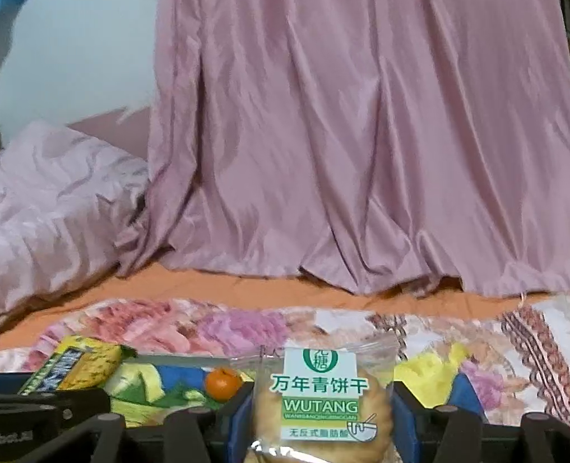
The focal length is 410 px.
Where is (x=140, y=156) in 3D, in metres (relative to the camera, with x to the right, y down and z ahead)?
(-0.462, -0.249, 1.268)

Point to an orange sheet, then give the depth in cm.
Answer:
[217,287], 77.9 cm

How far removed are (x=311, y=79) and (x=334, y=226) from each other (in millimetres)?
308

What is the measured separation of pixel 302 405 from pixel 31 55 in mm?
1805

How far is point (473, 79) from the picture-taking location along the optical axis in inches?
30.36

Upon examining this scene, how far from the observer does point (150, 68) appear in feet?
4.131

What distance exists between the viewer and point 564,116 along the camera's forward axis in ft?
2.602

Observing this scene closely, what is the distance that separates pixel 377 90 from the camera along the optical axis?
2.661 feet

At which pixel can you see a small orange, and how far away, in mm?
(222, 383), 369 mm

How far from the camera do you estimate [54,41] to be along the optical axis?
1.321 meters

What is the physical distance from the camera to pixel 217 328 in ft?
1.670

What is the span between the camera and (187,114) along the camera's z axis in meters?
0.973

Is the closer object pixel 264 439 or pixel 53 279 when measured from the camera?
pixel 264 439

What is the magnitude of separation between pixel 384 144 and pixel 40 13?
1.493 m

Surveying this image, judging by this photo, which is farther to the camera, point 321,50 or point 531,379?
point 321,50

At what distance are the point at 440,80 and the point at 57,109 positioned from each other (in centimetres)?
133.3

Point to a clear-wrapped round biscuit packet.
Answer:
[323,424]

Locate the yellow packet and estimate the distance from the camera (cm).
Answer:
(77, 365), 20.9 cm

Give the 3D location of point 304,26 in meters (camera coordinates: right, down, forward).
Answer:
(0.033, -0.447, 0.824)

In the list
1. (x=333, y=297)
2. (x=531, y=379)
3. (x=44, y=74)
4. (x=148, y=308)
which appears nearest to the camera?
(x=531, y=379)

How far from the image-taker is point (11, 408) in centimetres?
11.9
